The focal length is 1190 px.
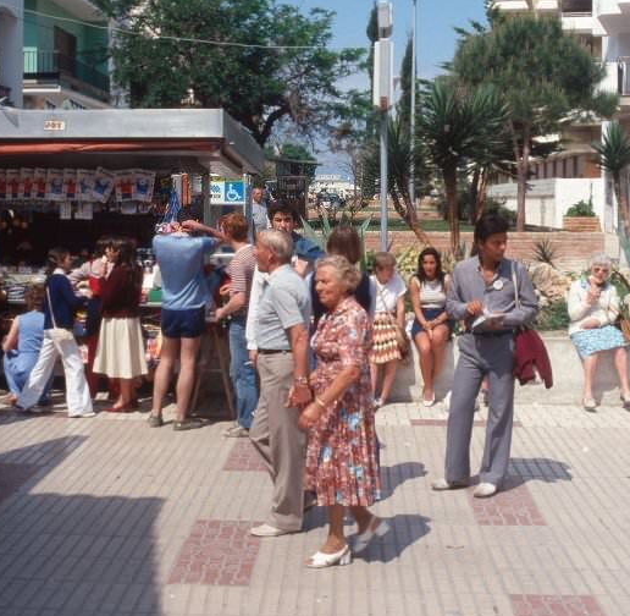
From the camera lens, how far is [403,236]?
25287 mm

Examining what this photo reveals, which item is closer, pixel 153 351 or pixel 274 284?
pixel 274 284

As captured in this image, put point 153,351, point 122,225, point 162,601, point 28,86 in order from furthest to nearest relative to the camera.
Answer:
point 28,86
point 122,225
point 153,351
point 162,601

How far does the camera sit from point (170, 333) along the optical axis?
9754mm

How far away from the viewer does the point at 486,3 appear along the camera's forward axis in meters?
61.2

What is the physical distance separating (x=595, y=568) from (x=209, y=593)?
2.05 metres

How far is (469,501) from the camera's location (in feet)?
25.5

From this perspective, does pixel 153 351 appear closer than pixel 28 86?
Yes

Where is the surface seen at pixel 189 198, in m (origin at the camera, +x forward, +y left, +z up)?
(12.76, 1.35, 1.18)

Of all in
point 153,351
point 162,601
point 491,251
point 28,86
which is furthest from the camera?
point 28,86

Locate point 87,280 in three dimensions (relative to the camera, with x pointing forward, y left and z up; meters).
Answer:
(11.29, 2.16, 0.26)

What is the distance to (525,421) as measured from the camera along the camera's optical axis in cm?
1046

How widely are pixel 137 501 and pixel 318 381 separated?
1.99 m

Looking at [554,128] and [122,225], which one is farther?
[554,128]

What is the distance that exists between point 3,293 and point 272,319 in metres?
4.61

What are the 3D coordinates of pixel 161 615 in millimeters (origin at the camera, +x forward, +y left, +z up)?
(5682, 716, -1422)

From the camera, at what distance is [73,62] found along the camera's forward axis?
3594 cm

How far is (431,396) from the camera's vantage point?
36.3ft

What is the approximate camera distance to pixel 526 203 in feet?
145

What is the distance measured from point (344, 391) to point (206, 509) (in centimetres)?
175

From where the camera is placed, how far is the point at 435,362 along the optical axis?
11.0 m

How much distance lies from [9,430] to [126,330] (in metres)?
1.35

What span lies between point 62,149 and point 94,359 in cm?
236
